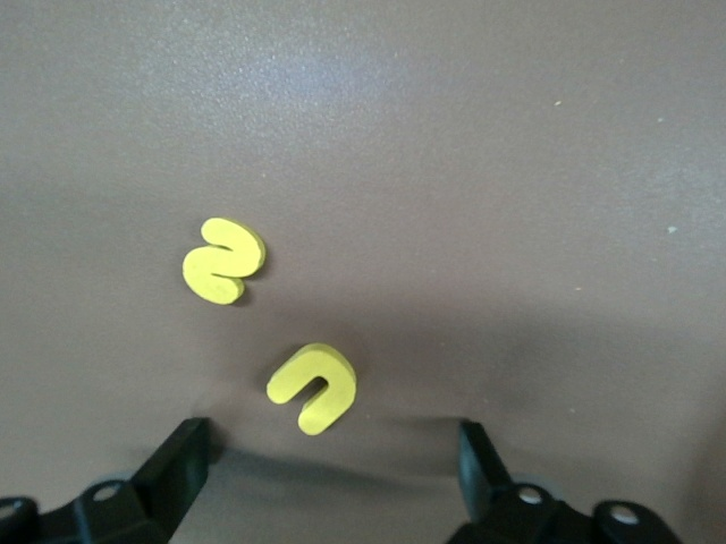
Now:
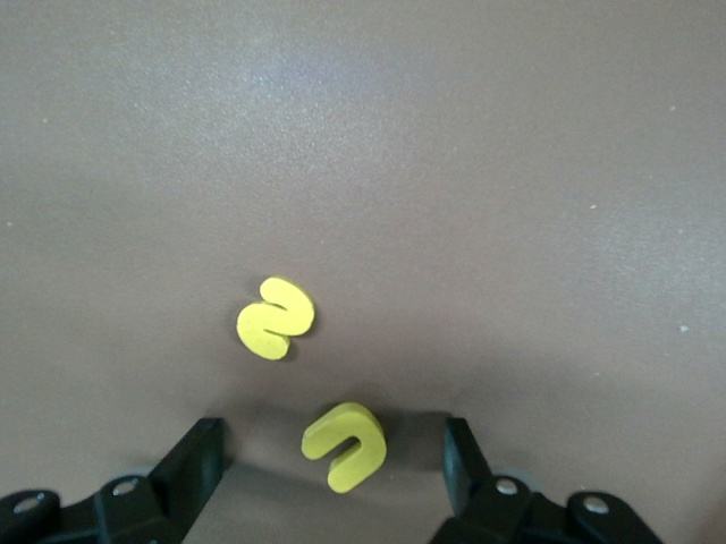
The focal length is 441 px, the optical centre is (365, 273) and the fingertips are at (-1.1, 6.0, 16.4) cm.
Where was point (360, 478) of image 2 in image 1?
[332, 419]
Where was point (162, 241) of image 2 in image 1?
[99, 195]
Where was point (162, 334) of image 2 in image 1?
[113, 291]
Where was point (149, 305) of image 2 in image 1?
[96, 262]
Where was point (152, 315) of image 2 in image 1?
[100, 273]
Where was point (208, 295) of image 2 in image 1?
[153, 245]
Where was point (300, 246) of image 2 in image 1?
[242, 183]
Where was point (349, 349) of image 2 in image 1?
[307, 287]
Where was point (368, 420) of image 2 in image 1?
[333, 358]
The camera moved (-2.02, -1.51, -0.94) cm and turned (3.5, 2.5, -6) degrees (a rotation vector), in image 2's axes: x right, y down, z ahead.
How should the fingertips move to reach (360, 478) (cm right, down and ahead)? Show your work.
Match in image 1: (332, 419)
Lens distortion: small
With the camera's turn undone = (332, 419) rotated by (-3.5, -2.5, 6) degrees = (295, 445)
Shift in x = 295 - 360 = -65 px
Pixels from centre = 295 - 365 = -70 px
Depth = (focal length * move right - pixels from centre * move ahead) / shift = (441 * (-2.02) - (-70) * (-0.94)) / (-65) = (-890.82 - 65.8) / (-65) = -956.62 / (-65) = 14.7 cm
Right of the camera = (x - centre x) * depth / focal length = (360 - 365) * 14.7 / 441 = -0.2 cm
Down from the camera = (y - centre y) * depth / focal length = (478 - 273) * 14.7 / 441 = 6.8 cm
Offset = (right, down, depth) - fingertips = (-0.2, 6.8, 14.7) - (-1.1, 6.0, 16.4) = (0.9, 0.8, -1.7) cm
Is that point where the fingertips would close? yes
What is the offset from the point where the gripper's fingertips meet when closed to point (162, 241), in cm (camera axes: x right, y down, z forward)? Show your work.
Match in image 1: (99, 195)
Lens distortion: small
With the camera's turn undone = (99, 195) rotated by (-3.5, -2.5, 6) degrees = (84, 192)
Shift in x = 84 - 162 = -78 px
Pixels from centre = 84 - 365 = -281 px
Depth = (focal length * move right - pixels from centre * move ahead) / shift = (441 * (-2.02) - (-281) * (-0.94)) / (-78) = (-890.82 - 264.14) / (-78) = -1154.96 / (-78) = 14.8 cm
Right of the camera = (x - centre x) * depth / focal length = (162 - 365) * 14.8 / 441 = -6.8 cm
Down from the camera = (y - centre y) * depth / focal length = (241 - 273) * 14.8 / 441 = -1.1 cm
Offset = (right, down, depth) - fingertips = (-6.8, -1.1, 14.8) - (-1.1, 6.0, 16.4) = (-5.7, -7.1, -1.6) cm
Is that point where the fingertips would close? no
